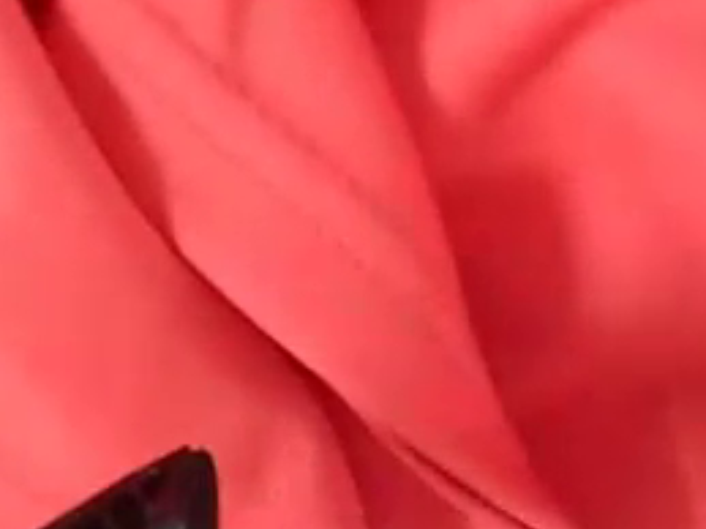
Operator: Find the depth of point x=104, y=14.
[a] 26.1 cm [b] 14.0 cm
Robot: b
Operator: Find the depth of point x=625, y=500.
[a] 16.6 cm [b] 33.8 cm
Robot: a
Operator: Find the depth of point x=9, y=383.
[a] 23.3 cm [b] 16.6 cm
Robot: b
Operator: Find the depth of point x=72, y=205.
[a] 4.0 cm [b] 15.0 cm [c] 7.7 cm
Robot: b
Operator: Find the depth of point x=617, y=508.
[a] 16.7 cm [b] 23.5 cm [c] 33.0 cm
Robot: a
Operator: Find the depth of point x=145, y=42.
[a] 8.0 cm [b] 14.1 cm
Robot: b
